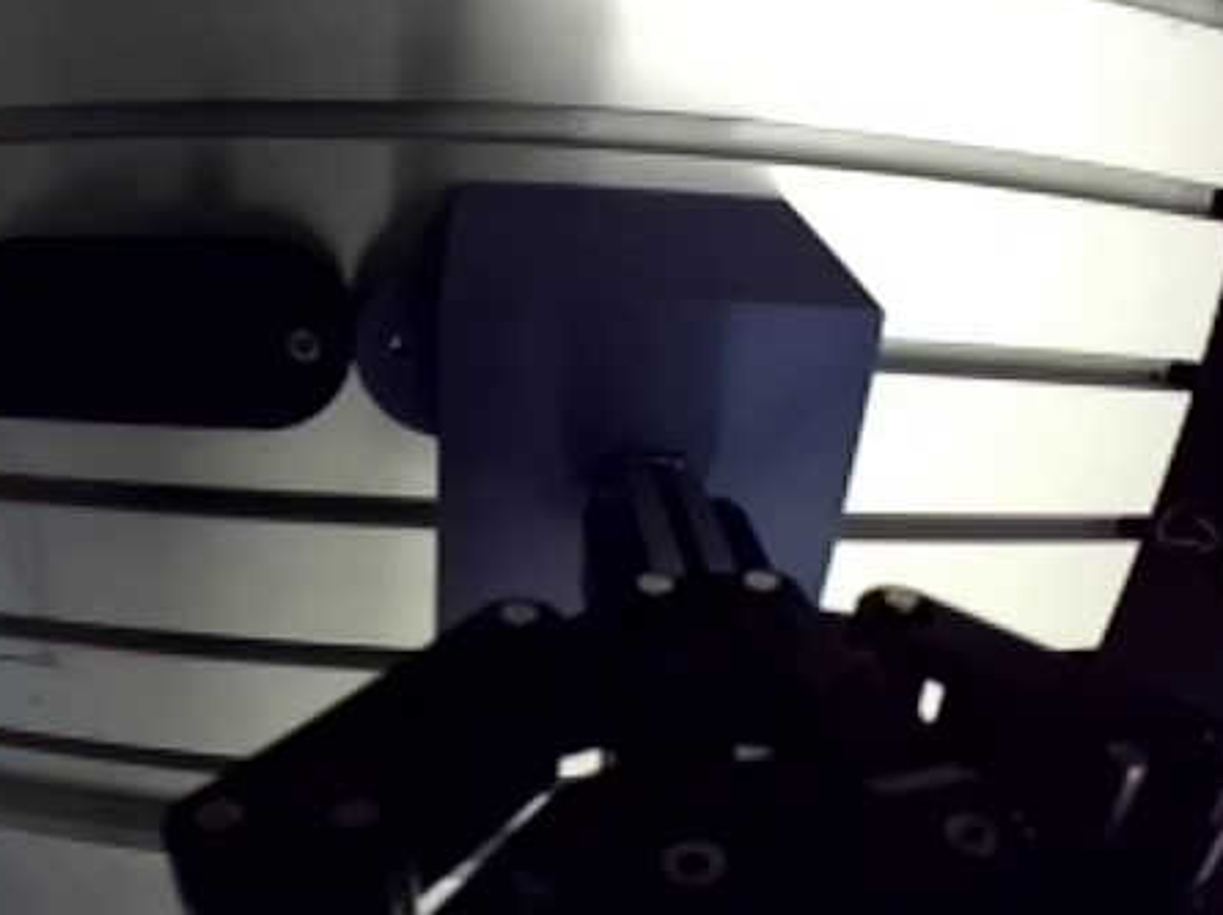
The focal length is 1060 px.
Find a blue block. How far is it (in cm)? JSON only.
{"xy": [660, 325], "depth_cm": 17.0}
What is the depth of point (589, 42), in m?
0.214
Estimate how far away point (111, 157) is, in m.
0.228
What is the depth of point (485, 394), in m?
0.174
